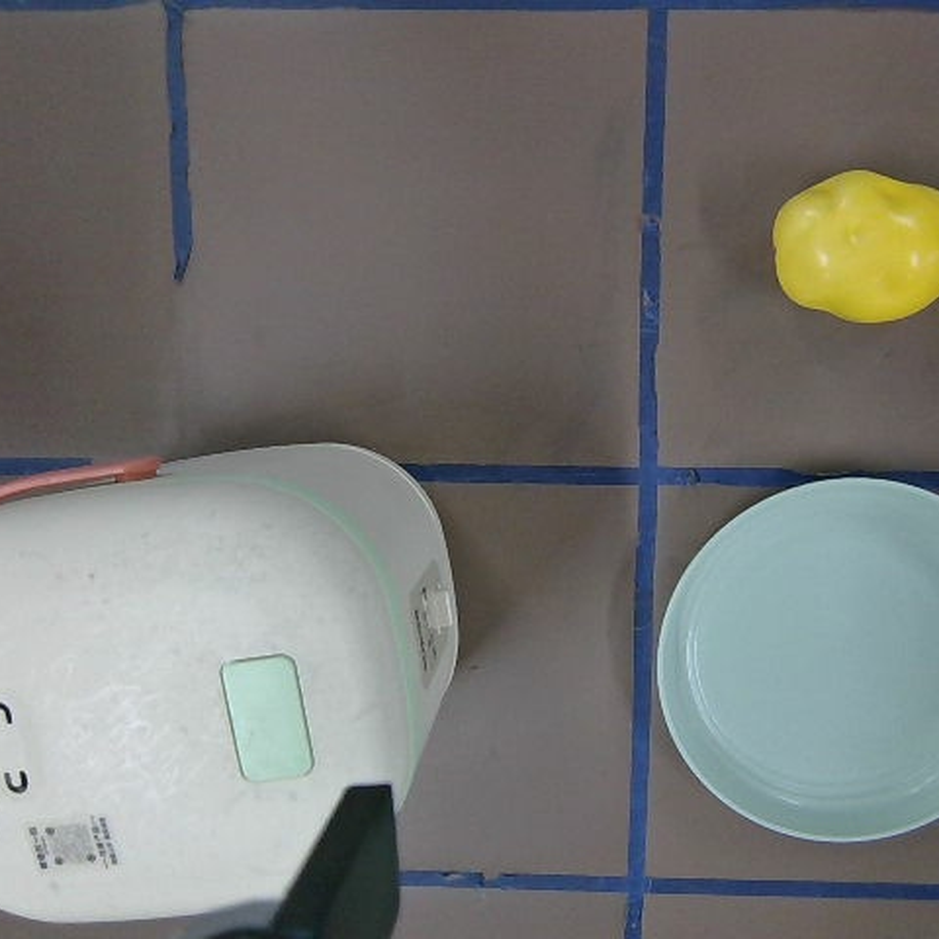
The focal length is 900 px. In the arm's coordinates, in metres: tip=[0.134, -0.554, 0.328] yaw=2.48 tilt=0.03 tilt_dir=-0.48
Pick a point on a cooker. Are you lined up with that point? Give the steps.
Cooker: pixel (186, 687)
Going straight down, the gripper lands at: (643, 516)
Gap right in the image: about -0.160 m
Gap up in the image: about -0.029 m
Image right, in the arm's axes = (cos(yaw), sin(yaw)) = (cos(2.48), sin(2.48)) = (-0.789, 0.614)
Image up, in the arm's axes = (-sin(yaw), cos(yaw)) = (-0.614, -0.789)
Move = gap right * image right + gap up * image up = -0.160 * (-0.789, 0.614) + (-0.029) * (-0.614, -0.789) = (0.144, -0.075) m
Goal = tip + move = (0.134, -0.554) + (0.144, -0.075) = (0.278, -0.629) m
Distance to move = sqrt(0.144^2 + (-0.075)^2) = 0.162 m
Lined up (within 0.02 m)? 0.162 >= 0.02, so no
